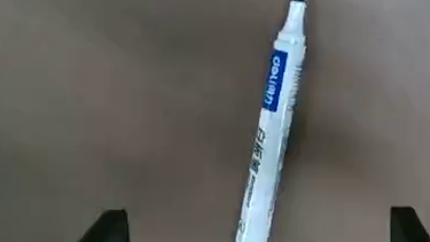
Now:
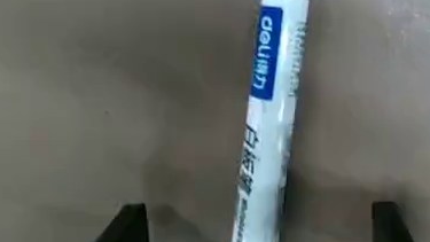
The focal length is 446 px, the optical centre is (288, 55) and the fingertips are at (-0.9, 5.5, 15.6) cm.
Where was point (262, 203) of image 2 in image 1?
[265, 179]
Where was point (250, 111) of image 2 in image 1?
[261, 117]
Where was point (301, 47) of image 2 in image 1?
[298, 77]
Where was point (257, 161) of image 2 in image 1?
[263, 151]
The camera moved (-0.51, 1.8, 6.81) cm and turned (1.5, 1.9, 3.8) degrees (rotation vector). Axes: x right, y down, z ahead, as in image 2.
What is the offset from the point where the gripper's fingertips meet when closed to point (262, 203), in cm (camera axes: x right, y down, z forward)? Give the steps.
Same point in image 1: (265, 179)
Lens distortion: small
Without the rotation = (265, 179) rotated by (-1.5, -1.9, -3.8) degrees = (259, 194)
Disparity in y = 194 - 203 = -9 px, too small to triangulate
Depth ≈ 13.8 cm
Right of the camera = (x - centre x) · depth / focal length = (262 - 288) · 13.8 / 446 = -0.8 cm
Down from the camera = (y - centre y) · depth / focal length = (203 - 55) · 13.8 / 446 = 4.6 cm
Offset = (right, down, depth) - fingertips = (-0.8, 4.6, 13.8) - (-0.9, 5.5, 15.6) = (0.1, -0.9, -1.8) cm
Between the fingers? maybe
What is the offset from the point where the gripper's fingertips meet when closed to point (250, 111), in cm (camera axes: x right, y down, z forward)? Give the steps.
Same point in image 1: (261, 117)
Lens distortion: small
Without the rotation = (261, 117) rotated by (-1.5, -1.9, -3.8) degrees = (251, 131)
Disparity in y = 131 - 111 = 20 px
Pixels from centre = 131 - 55 = 76 px
Depth = (focal length · move down - pixels from centre · move ahead) / disparity = (446 · 1.8 - 76 · 6.81) / 20 = (802.8 - 517.56) / 20 = 285.24 / 20 = 14.3 cm
Right of the camera = (x - centre x) · depth / focal length = (250 - 288) · 14.3 / 446 = -1.2 cm
Down from the camera = (y - centre y) · depth / focal length = (111 - 55) · 14.3 / 446 = 1.8 cm
Offset = (right, down, depth) - fingertips = (-1.2, 1.8, 14.3) - (-0.9, 5.5, 15.6) = (-0.3, -3.7, -1.3) cm
Between the fingers? no
